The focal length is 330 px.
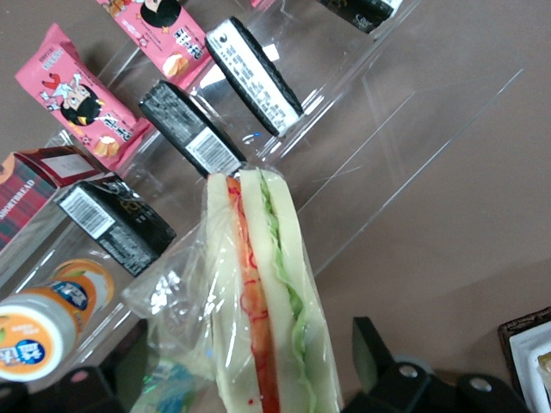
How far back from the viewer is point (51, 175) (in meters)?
0.250

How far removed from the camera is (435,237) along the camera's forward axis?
382 millimetres

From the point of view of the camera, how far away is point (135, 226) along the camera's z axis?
0.228 metres

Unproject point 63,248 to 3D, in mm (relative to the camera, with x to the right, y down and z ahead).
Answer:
(-223, 43, 339)

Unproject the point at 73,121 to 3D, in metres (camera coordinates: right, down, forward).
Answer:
(-0.174, -0.072, 0.278)

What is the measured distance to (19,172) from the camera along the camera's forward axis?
242 millimetres

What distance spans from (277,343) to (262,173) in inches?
3.90

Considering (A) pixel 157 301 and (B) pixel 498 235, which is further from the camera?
(B) pixel 498 235

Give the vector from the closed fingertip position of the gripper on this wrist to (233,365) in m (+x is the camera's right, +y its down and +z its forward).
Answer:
(-0.010, 0.015, -0.013)

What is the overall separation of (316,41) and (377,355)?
31.2 cm

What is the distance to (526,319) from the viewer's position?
402 millimetres

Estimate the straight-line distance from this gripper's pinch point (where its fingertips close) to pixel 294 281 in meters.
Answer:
0.027

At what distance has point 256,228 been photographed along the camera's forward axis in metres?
0.181

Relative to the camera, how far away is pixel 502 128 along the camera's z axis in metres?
0.356

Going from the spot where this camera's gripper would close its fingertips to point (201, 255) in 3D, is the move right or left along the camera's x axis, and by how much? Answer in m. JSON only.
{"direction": "left", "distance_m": 0.030}

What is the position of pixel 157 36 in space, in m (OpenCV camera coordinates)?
(-0.098, -0.138, 0.266)

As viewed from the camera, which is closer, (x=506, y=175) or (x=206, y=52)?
(x=206, y=52)

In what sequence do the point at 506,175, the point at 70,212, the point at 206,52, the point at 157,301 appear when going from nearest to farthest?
1. the point at 157,301
2. the point at 70,212
3. the point at 206,52
4. the point at 506,175

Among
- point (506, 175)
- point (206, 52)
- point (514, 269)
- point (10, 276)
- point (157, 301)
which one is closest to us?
point (157, 301)

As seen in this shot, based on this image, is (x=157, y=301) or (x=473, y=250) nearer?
(x=157, y=301)

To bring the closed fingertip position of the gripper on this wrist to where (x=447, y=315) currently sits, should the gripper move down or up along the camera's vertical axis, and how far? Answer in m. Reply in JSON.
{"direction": "down", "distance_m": 0.080}

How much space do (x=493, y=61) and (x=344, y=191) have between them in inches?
7.99

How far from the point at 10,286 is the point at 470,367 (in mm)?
547

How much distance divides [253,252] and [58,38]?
25.6 centimetres

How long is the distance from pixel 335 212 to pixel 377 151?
0.264 ft

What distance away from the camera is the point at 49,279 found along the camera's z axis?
246 mm

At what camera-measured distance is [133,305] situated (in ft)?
0.520
